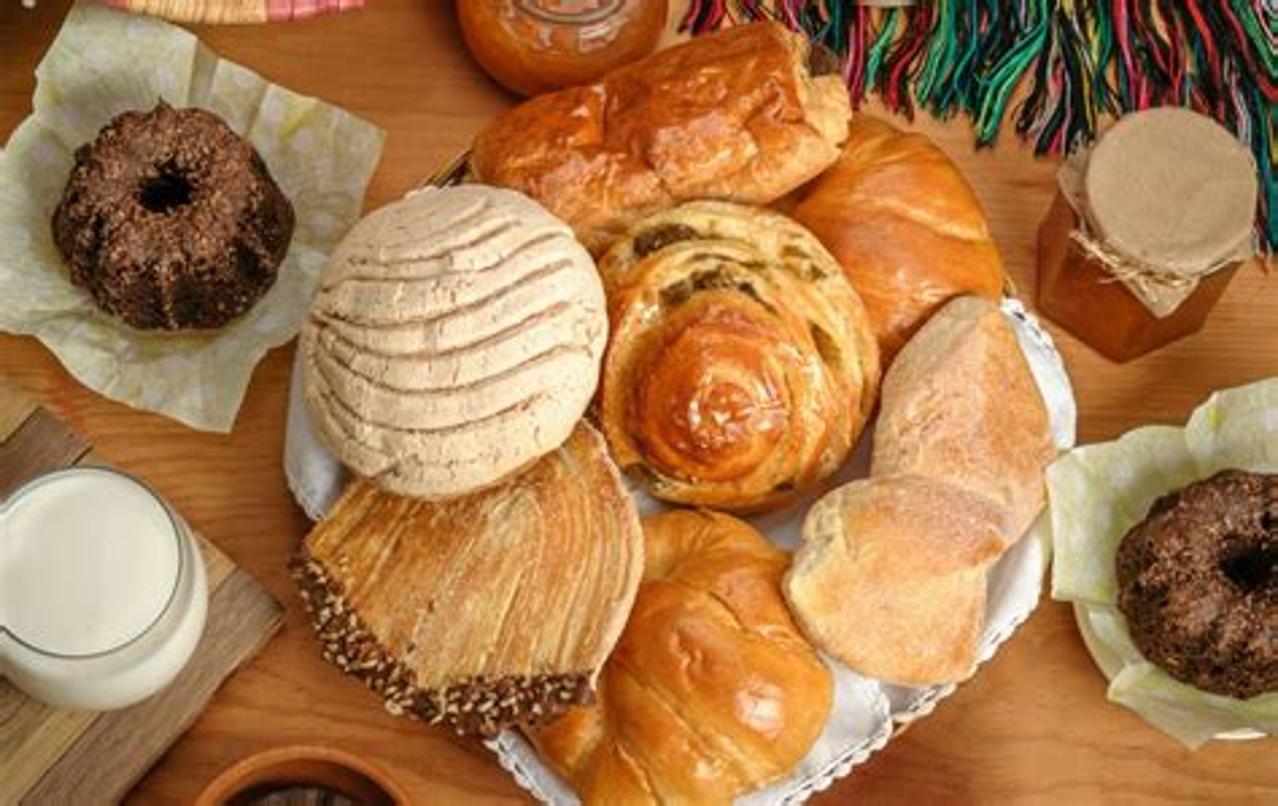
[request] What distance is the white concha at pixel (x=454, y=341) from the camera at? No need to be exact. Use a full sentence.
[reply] The white concha at pixel (x=454, y=341) sits 96 centimetres from the camera.
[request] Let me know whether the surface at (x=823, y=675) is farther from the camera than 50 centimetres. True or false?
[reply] true
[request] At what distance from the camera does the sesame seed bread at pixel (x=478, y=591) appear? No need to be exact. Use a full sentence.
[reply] The camera sees the sesame seed bread at pixel (x=478, y=591) at a depth of 97 centimetres.
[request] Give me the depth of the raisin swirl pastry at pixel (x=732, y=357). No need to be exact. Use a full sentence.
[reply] The raisin swirl pastry at pixel (x=732, y=357) lies at roughly 97 centimetres from the camera.
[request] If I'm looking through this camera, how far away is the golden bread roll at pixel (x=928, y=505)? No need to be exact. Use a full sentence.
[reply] From the viewpoint of this photo, the golden bread roll at pixel (x=928, y=505) is 98 centimetres away.
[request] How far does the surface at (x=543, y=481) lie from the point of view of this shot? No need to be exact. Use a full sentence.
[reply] The distance between the camera and the surface at (x=543, y=481) comes out to 98 centimetres.
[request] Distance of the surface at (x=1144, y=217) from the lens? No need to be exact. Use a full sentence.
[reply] From where the picture was taken, the surface at (x=1144, y=217) is about 102 centimetres away.
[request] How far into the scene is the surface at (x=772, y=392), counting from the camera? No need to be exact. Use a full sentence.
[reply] The range from the camera to the surface at (x=772, y=392) is 97 centimetres.
